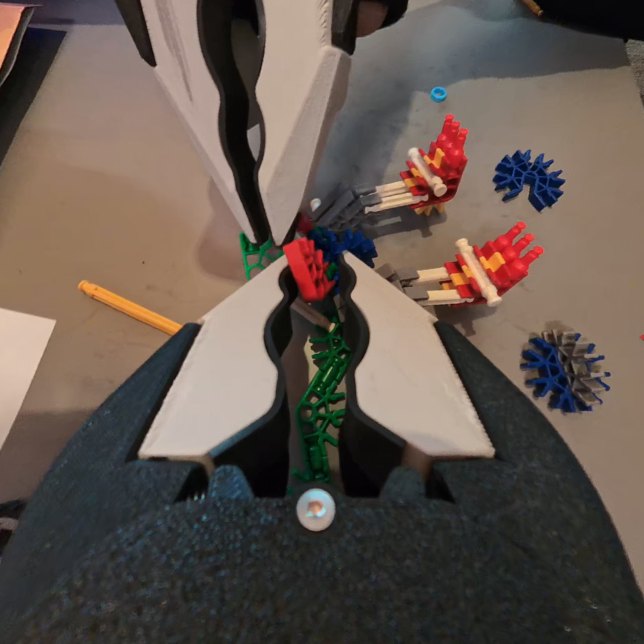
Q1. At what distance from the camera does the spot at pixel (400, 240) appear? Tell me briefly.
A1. I'd estimate 18.2 cm.

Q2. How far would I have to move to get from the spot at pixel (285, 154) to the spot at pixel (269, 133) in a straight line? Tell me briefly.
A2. Close to 0.8 cm.

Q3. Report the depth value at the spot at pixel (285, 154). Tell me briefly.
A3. About 10.1 cm from the camera.

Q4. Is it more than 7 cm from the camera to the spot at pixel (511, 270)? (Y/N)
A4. Y

